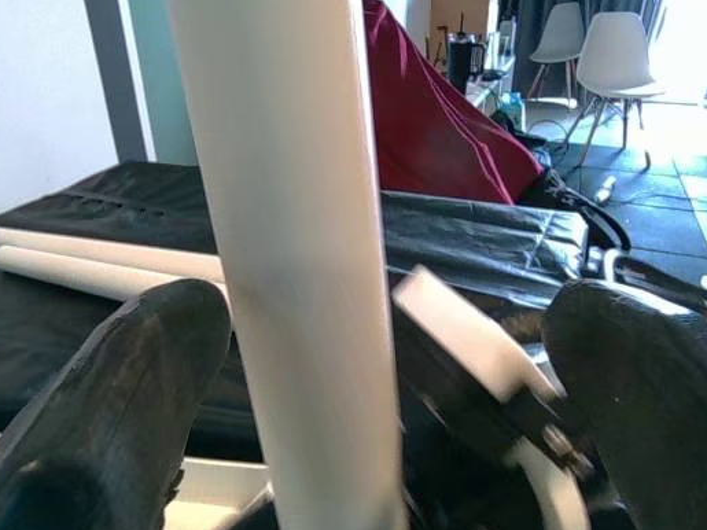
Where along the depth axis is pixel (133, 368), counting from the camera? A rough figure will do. 7 cm
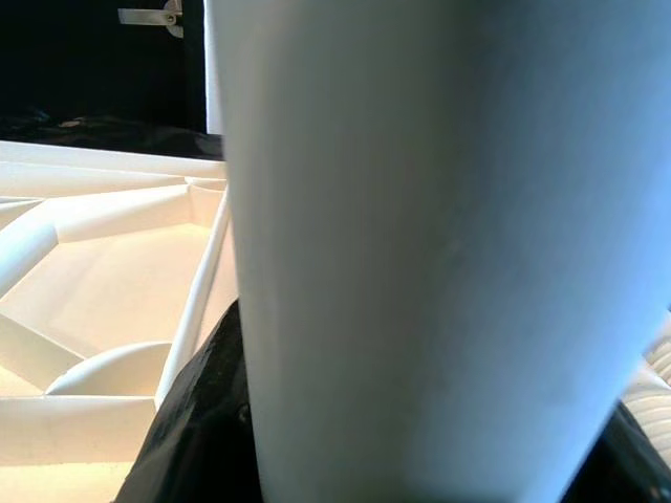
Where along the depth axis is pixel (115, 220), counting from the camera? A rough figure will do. 32 cm
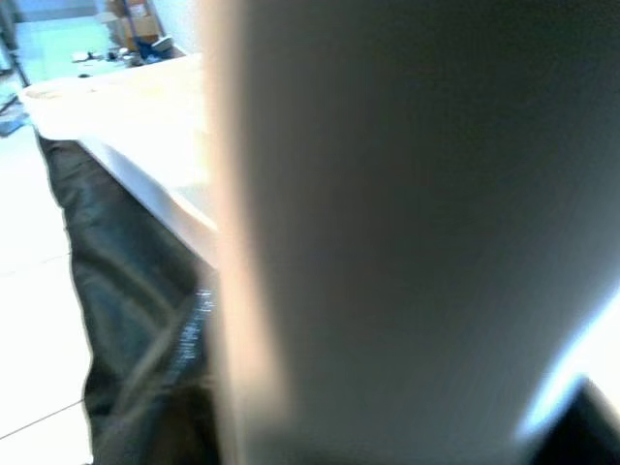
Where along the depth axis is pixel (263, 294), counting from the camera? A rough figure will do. 6 cm
